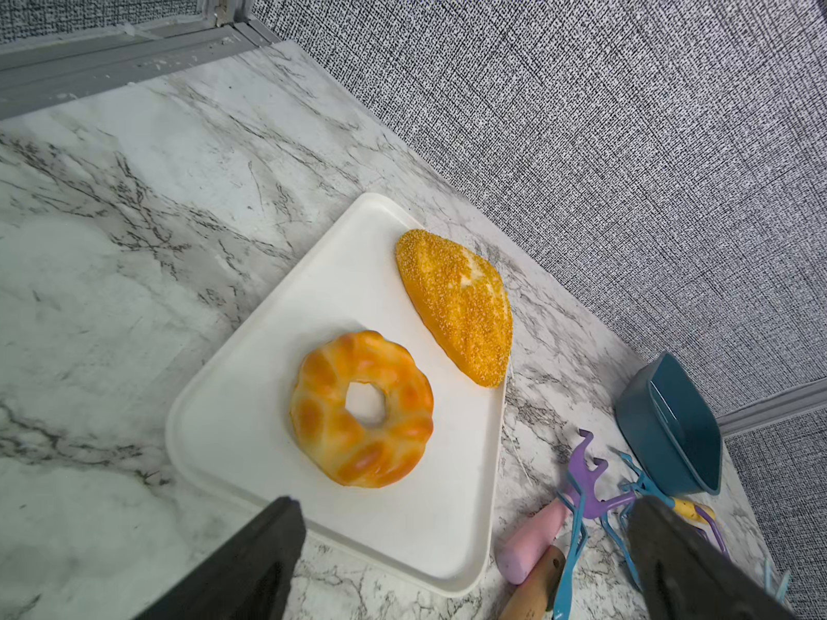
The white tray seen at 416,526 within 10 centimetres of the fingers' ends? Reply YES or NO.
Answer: NO
